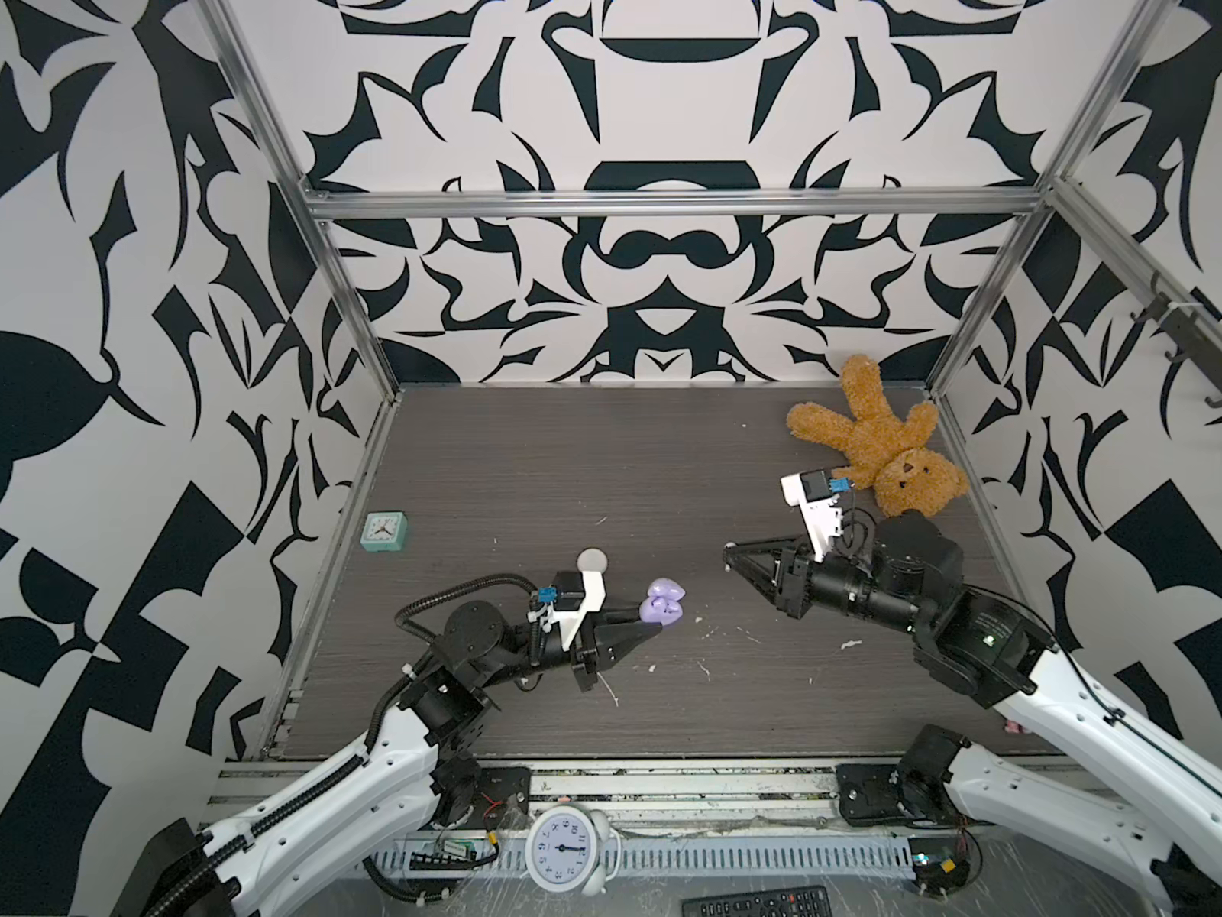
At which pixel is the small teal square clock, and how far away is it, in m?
(386, 530), 0.990 m
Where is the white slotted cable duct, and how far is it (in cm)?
(638, 855), 72.0 cm
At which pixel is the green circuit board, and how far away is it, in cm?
(939, 866), 71.6 cm
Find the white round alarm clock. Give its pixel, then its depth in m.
(568, 847), 0.698 m
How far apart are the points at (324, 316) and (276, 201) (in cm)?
20.4
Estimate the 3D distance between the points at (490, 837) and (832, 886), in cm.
41.8
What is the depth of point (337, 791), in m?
0.493
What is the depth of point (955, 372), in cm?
122.5
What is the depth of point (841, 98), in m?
0.846
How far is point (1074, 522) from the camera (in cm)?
89.4
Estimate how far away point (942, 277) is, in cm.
109.7
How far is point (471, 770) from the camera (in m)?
0.659
